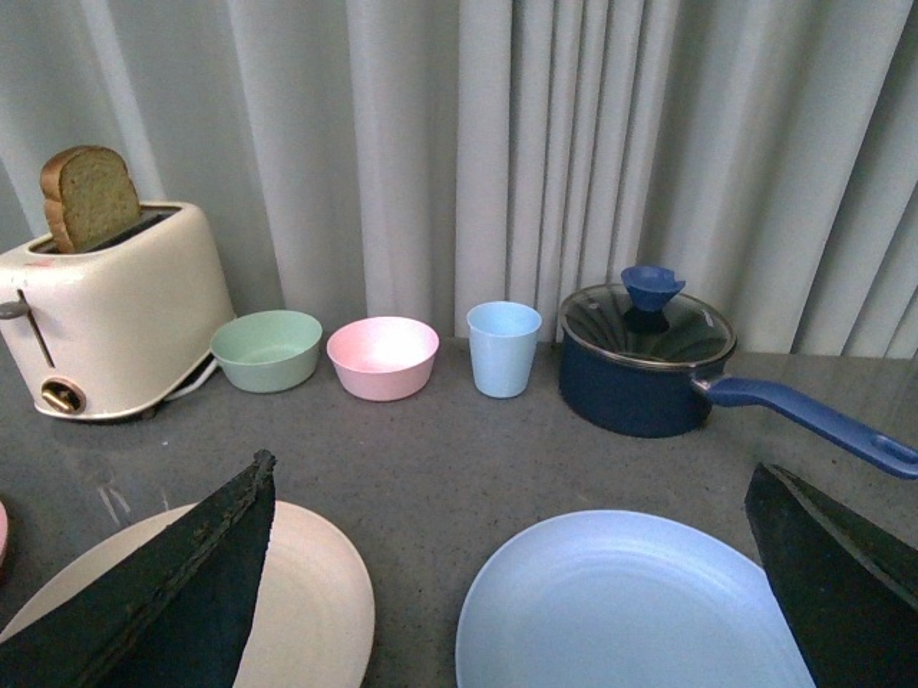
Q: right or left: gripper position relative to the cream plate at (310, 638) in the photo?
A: right
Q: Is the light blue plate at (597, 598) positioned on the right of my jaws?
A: yep
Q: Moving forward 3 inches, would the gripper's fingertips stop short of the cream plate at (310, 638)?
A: yep
